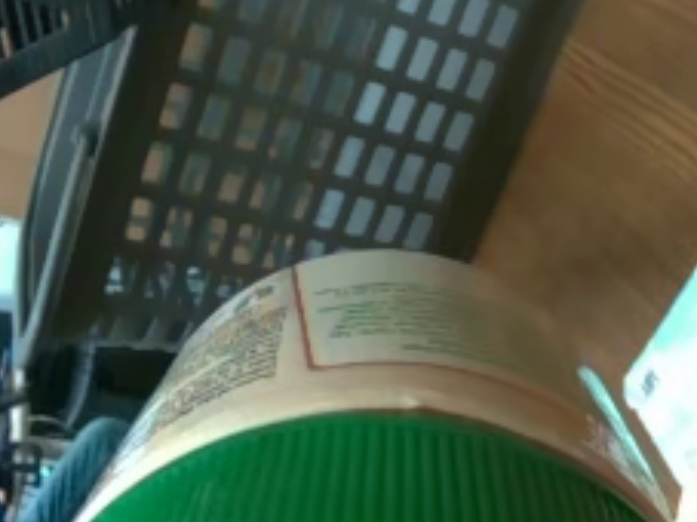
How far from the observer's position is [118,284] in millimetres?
619

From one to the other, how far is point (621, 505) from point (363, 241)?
1.920 feet

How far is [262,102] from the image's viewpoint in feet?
1.971

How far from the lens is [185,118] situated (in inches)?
23.16

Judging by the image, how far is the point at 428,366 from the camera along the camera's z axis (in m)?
0.097

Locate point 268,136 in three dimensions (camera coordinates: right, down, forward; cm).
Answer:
(-4.8, -7.5, 61.2)

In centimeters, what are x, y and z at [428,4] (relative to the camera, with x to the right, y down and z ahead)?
(5.0, -15.6, 61.3)

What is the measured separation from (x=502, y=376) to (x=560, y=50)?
1.963ft

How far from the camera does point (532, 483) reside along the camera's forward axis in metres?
0.079

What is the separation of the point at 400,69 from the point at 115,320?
0.237m

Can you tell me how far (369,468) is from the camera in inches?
3.06

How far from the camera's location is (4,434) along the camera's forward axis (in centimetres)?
289.4

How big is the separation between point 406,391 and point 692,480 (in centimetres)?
38.0

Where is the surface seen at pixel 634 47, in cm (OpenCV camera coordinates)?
(17.0, -12.7, 58.9)

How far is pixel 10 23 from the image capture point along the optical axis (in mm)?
335

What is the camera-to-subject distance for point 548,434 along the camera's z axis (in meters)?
0.089
